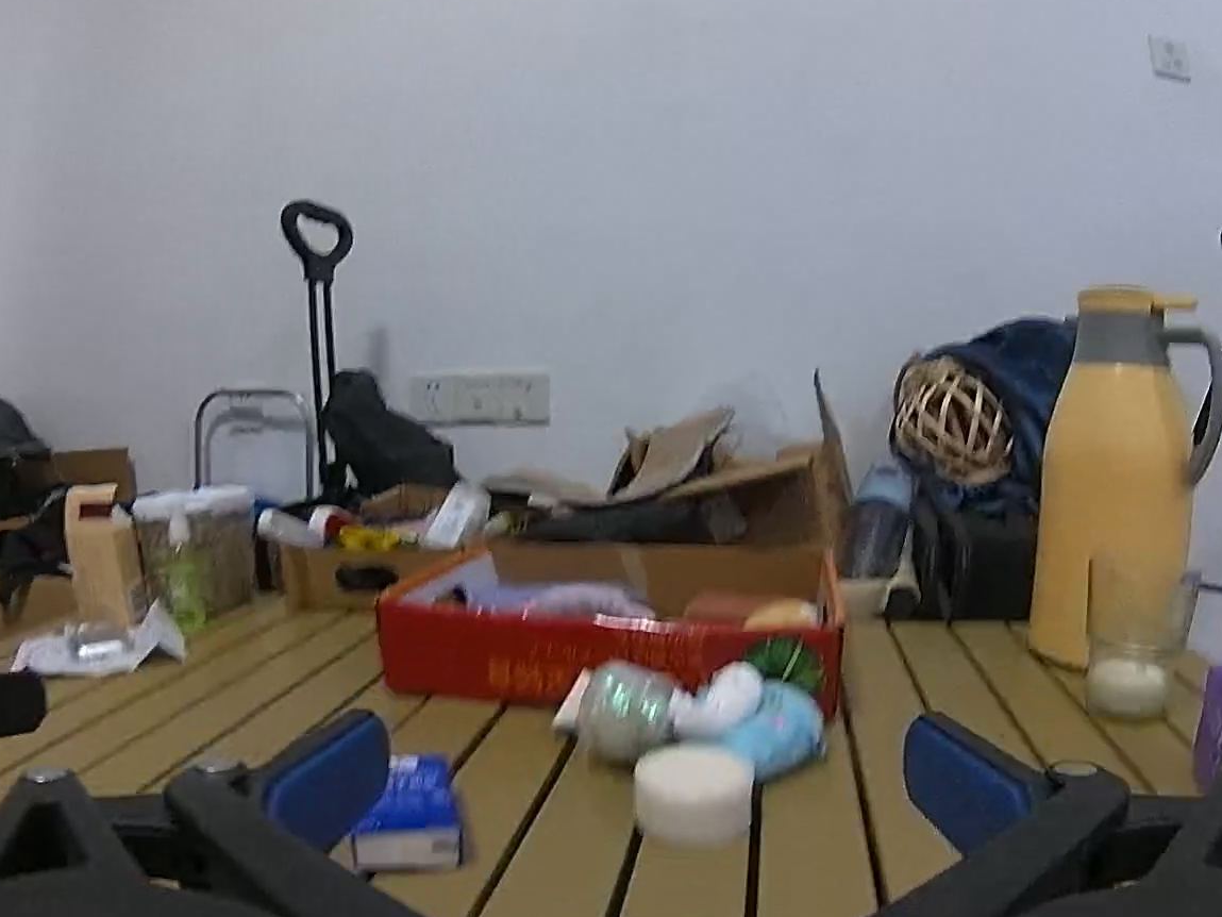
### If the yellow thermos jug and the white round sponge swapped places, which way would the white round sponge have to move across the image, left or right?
right

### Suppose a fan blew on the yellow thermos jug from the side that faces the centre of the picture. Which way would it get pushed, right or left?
right

